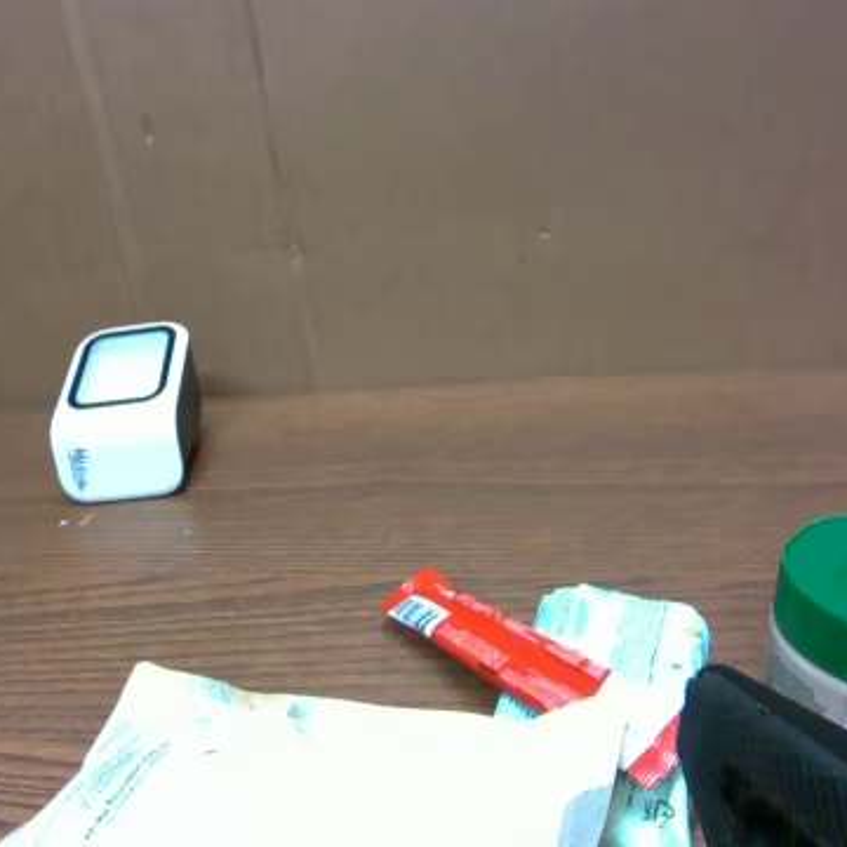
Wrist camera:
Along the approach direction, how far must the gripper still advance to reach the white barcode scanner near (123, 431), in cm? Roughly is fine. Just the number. 39
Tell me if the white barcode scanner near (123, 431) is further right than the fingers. nope
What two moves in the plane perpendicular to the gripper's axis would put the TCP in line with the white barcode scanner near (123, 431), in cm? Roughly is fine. left: 13, down: 15
